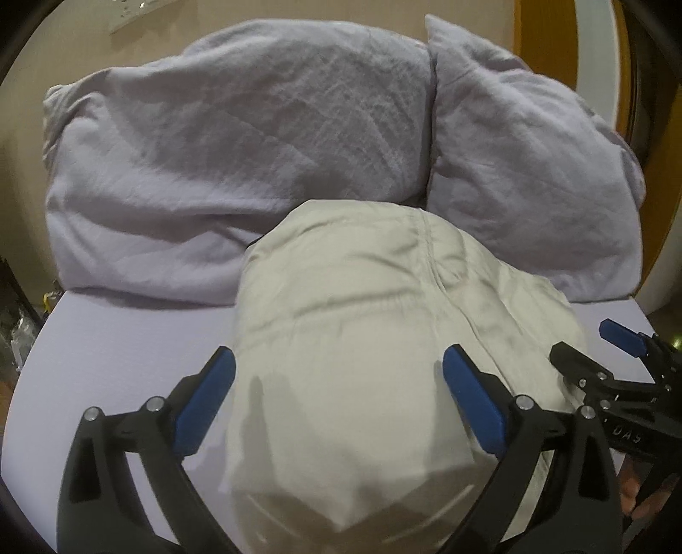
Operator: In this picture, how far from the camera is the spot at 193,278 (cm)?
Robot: 26.4
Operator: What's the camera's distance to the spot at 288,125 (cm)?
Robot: 21.3
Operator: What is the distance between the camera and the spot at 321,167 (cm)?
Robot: 23.8
